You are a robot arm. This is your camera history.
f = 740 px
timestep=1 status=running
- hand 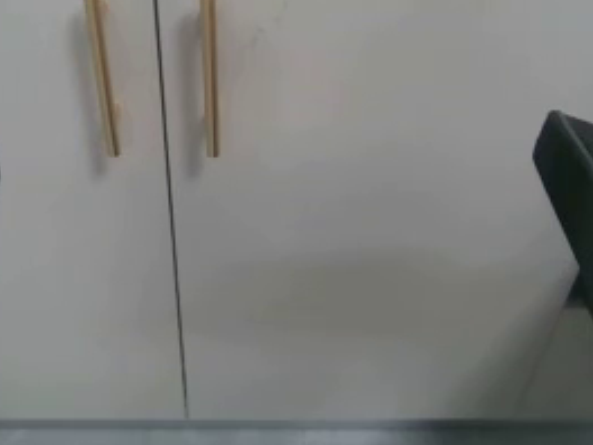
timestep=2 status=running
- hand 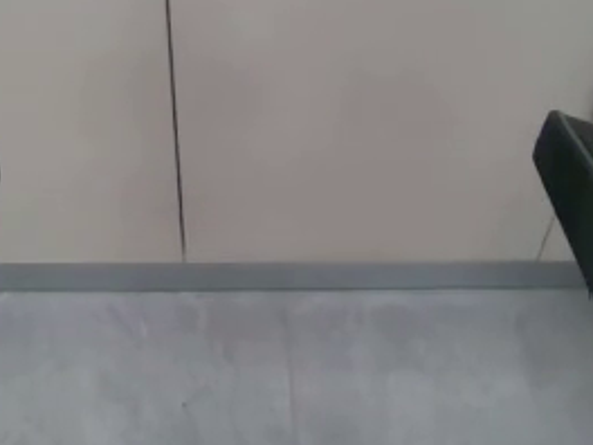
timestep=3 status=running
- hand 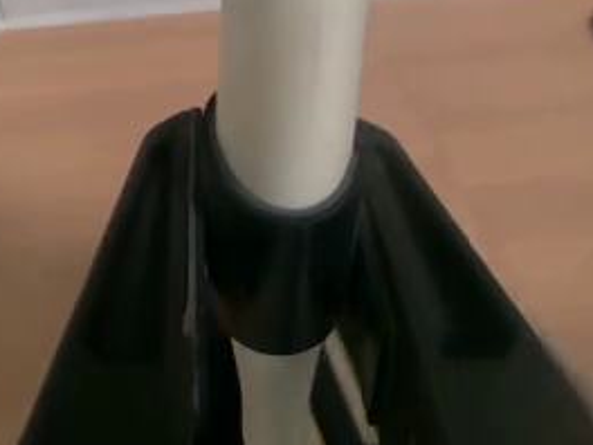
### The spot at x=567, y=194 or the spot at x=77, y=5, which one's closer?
The spot at x=567, y=194 is nearer the lens.

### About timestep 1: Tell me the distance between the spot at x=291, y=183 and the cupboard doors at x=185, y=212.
Around 0.104 m.

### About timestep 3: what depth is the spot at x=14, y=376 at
That's 0.381 m.

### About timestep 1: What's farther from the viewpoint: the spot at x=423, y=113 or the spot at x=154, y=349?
The spot at x=154, y=349 is the more distant one.

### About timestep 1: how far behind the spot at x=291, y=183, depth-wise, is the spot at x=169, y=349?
Approximately 0.175 m.

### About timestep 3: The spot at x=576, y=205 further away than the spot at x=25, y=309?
Yep.

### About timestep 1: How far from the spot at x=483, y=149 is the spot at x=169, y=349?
I'd say 0.419 m.

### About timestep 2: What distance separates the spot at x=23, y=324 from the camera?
It's roughly 0.910 m from the lens.

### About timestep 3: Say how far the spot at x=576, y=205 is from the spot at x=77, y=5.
Just about 0.440 m.

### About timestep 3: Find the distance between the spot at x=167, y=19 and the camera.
0.606 m from the camera.

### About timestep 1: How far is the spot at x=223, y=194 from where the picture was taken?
0.666 m.

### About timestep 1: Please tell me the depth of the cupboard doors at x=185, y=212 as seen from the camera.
Somewhere near 0.678 m.

